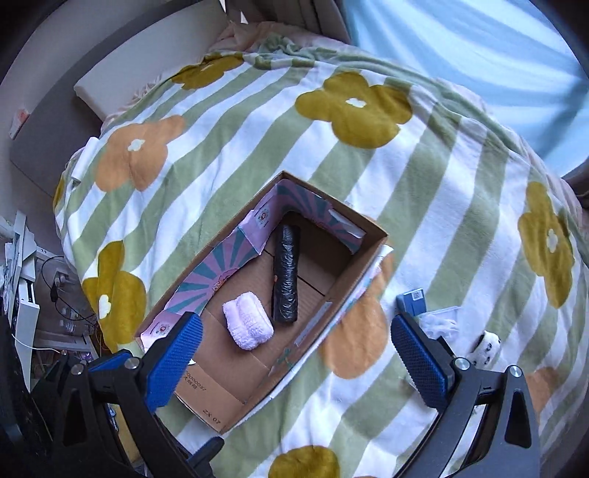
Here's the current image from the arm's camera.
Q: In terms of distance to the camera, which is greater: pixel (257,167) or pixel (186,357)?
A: pixel (257,167)
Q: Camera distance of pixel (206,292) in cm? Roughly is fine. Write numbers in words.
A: thirty-two centimetres
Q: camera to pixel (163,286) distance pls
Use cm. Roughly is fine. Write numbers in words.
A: thirty-five centimetres
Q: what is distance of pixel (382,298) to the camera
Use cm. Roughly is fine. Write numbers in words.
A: thirty-three centimetres
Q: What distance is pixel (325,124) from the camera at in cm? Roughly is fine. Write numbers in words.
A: forty centimetres
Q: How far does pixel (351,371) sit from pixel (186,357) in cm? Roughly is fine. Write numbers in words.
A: twenty-eight centimetres
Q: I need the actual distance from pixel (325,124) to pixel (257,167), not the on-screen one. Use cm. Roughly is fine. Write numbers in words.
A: sixteen centimetres
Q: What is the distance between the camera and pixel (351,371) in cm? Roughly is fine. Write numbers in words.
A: twenty-nine centimetres
